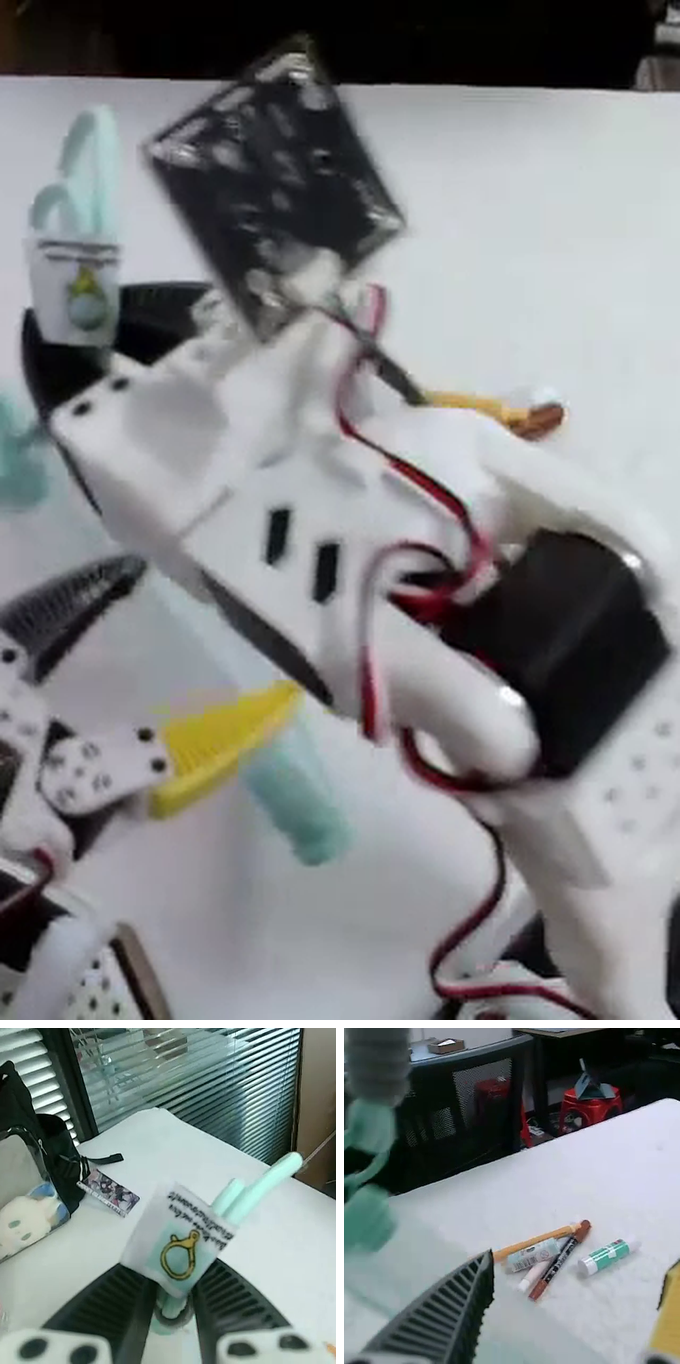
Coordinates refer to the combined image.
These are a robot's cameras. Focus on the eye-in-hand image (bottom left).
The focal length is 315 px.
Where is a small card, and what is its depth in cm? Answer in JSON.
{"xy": [108, 1193], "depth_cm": 54.4}
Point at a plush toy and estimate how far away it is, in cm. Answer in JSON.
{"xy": [19, 1223], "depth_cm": 45.9}
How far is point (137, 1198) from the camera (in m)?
0.556
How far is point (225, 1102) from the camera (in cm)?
102.4
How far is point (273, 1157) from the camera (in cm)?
139.2
